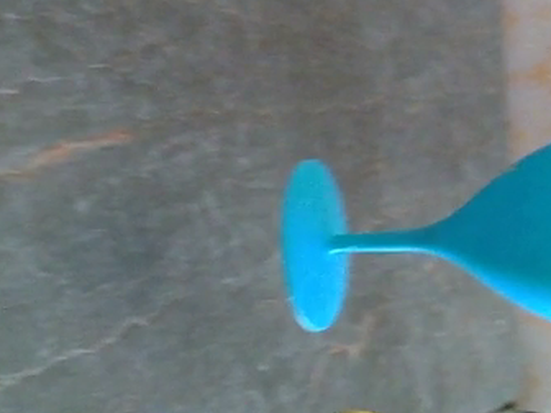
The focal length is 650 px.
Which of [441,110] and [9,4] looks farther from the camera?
[441,110]

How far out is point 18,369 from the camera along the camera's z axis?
0.800 ft

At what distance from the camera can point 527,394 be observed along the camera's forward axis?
0.75 m

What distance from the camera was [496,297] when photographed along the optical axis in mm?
652

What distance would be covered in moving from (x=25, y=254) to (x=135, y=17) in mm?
127

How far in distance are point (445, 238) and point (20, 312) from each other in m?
0.17

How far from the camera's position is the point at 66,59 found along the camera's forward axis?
0.893ft

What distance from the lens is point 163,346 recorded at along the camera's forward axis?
0.994 ft

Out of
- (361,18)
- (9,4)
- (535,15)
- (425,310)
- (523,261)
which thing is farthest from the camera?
(535,15)

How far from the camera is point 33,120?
25.8 cm

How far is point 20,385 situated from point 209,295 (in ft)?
0.36

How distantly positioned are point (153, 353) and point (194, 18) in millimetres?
173

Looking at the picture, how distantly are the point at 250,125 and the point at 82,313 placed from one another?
0.495ft

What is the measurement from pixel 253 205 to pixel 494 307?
1.231ft

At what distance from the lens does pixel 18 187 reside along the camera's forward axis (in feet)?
0.82

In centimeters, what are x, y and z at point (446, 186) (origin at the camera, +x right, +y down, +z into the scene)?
(15.0, -1.8, 57.8)

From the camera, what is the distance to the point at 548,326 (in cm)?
74.2

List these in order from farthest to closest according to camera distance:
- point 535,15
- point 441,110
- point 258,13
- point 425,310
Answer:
point 535,15 > point 441,110 > point 425,310 > point 258,13

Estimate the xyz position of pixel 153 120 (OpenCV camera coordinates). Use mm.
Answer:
(-59, -42, 309)

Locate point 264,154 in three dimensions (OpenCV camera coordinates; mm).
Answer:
(-7, -30, 376)

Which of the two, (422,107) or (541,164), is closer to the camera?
(541,164)

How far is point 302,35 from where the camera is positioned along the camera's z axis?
0.42m

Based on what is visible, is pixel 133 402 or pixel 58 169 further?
pixel 133 402
